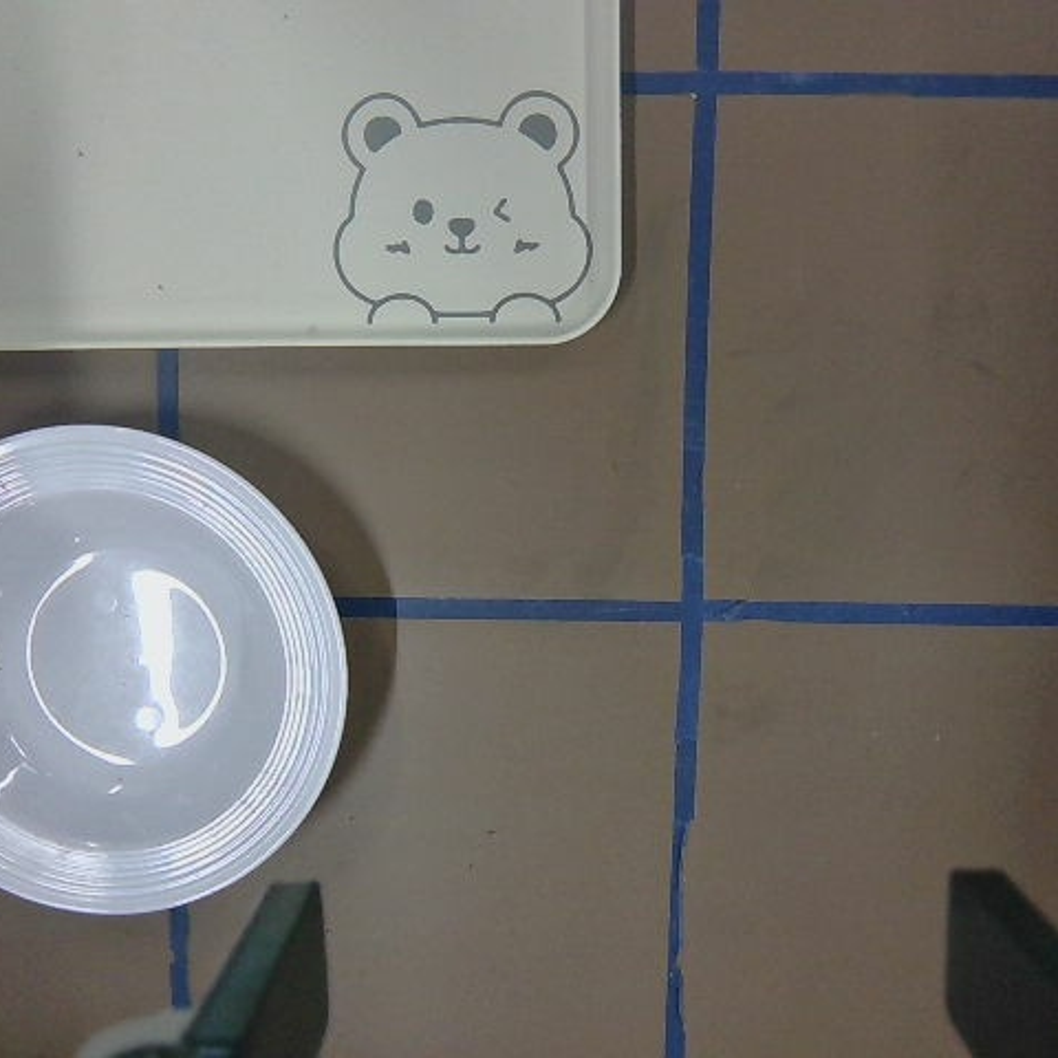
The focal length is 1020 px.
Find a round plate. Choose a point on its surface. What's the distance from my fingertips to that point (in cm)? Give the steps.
Where the fingertips would meet: pixel (631, 905), depth ≈ 16.0 cm
Round plate: pixel (100, 666), depth ≈ 48.3 cm
Ahead = object depth − fingertip depth = 48.3 − 16.0 = 32.3 cm
Right of the fingertips ≈ -23.0 cm
Down from the fingertips ≈ 0.9 cm
Straight-line distance = √(ahead² + right² + down²) = √(32.3² + (-23.0)² + 0.9²) = 39.7 cm
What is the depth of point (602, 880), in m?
0.497
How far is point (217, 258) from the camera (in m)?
0.464
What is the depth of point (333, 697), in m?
0.461
